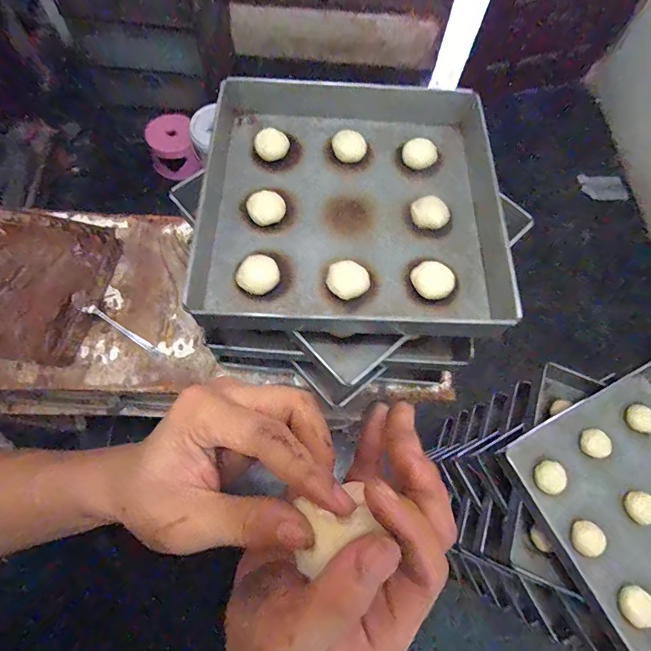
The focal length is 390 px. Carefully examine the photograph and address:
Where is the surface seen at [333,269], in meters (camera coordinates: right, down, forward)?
(0.011, -0.077, 0.535)

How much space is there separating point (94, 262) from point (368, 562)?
0.826m

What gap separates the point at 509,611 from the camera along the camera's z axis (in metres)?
1.036

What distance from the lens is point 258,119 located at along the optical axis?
0.645 m

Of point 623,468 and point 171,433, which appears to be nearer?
point 171,433

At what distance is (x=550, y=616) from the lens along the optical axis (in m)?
0.859

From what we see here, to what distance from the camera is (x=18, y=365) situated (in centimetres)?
71.3

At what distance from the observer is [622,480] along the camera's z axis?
2.500 feet

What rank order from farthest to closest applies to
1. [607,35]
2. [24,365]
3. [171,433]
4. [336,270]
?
[607,35]
[24,365]
[336,270]
[171,433]

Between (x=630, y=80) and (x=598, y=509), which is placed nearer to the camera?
(x=598, y=509)

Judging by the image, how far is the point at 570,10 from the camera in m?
1.575

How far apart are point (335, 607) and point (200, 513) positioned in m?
0.074

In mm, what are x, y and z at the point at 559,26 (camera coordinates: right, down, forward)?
(959, -1221, 1591)

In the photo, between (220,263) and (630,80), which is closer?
(220,263)

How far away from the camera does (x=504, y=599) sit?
1.041 meters

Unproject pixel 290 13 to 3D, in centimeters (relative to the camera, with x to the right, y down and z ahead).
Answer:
(-16.3, -144.2, 179.5)

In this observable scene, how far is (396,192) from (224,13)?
1578 millimetres

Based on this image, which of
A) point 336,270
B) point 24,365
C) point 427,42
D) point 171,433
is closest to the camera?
point 171,433

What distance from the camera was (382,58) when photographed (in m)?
2.115

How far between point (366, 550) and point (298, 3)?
88.97 inches

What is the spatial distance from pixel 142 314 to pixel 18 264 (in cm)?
24.7

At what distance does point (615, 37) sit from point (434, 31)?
32.78 inches

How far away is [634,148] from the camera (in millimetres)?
1819
